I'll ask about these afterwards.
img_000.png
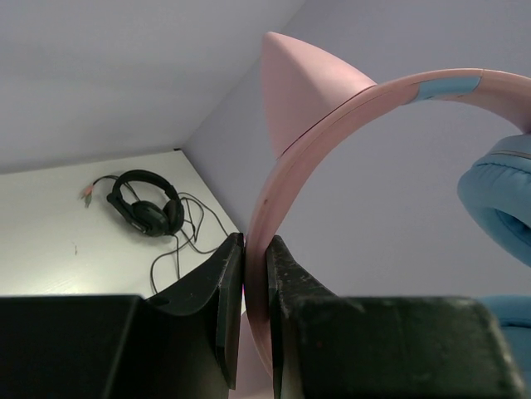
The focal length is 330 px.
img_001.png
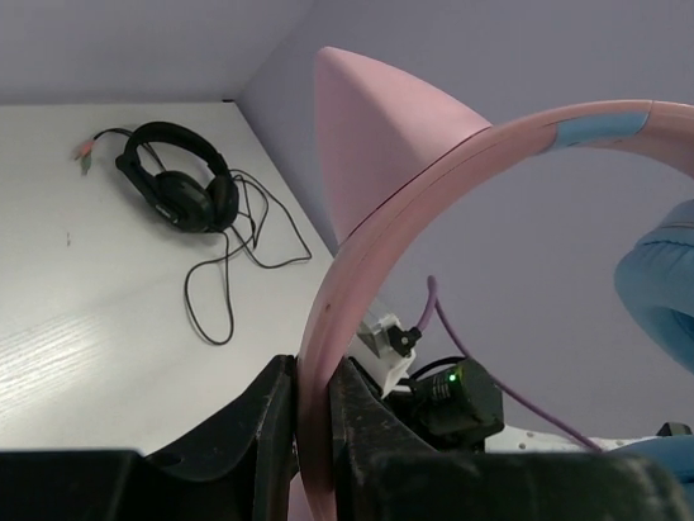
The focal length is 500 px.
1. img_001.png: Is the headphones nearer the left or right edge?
Left
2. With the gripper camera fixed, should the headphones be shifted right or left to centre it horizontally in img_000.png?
Right
